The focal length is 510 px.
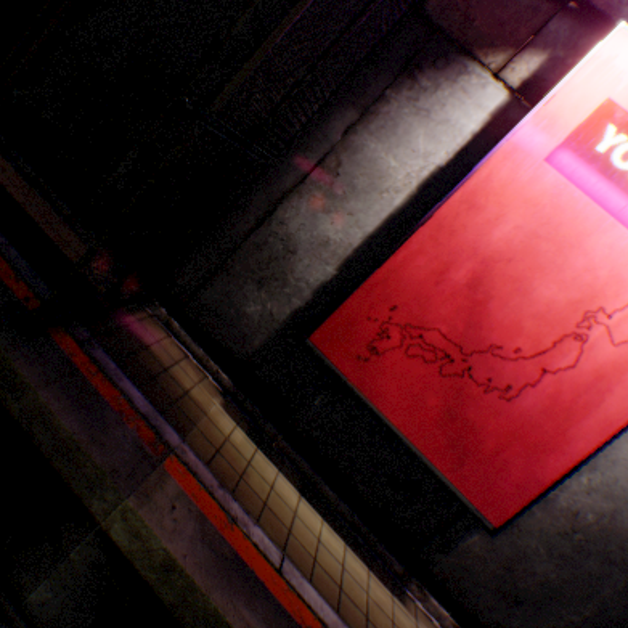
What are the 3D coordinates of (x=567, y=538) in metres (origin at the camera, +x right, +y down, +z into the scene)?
(2.67, 2.36, 6.49)

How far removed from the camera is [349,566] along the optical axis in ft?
19.6

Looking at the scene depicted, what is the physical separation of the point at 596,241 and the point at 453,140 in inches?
70.0

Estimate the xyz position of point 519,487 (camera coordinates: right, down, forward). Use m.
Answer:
(1.98, 1.66, 5.78)

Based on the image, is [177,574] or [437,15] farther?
[437,15]

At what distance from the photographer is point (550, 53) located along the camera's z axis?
5.66 m

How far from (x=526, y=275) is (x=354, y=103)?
2.69 meters

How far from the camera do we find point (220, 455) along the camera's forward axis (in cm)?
548

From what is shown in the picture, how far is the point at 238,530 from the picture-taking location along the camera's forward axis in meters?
4.87

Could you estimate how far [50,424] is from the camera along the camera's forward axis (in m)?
4.03

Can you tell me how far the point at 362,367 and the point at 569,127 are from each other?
3.13m

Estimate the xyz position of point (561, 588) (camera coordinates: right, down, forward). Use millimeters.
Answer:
(2610, 2914, 6593)

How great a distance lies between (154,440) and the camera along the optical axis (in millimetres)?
4784

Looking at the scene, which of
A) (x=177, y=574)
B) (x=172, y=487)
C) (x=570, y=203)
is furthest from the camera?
(x=570, y=203)

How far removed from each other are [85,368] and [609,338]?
4974 millimetres

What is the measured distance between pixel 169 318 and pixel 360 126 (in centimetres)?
340

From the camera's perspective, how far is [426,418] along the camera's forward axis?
19.0 ft

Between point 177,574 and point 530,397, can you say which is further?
point 530,397

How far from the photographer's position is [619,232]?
5287mm

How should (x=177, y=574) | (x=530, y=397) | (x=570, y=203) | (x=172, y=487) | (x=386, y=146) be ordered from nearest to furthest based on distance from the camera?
(x=177, y=574) < (x=172, y=487) < (x=570, y=203) < (x=530, y=397) < (x=386, y=146)

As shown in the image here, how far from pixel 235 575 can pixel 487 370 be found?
3.07 meters

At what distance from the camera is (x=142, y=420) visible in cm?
484

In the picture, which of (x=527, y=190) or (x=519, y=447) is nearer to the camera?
(x=527, y=190)
